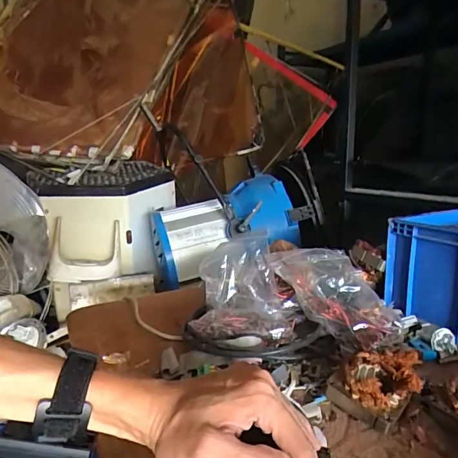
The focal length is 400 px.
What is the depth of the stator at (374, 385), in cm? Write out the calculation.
Endpoints: (407, 347), (353, 416)
Actual size ≈ 10.7 cm
Size in pixels = √((407 - 353)² + (416 - 347)²) = 88 px
Depth = focal length · actual size / size in pixels = 400 · 10.7 / 88 = 48.6 cm
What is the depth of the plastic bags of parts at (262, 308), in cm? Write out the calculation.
Endpoints: (188, 323), (400, 337)
Actual size ≈ 36.1 cm
Size in pixels = √((400 - 188)² + (337 - 323)²) = 212 px
Depth = focal length · actual size / size in pixels = 400 · 36.1 / 212 = 68.1 cm
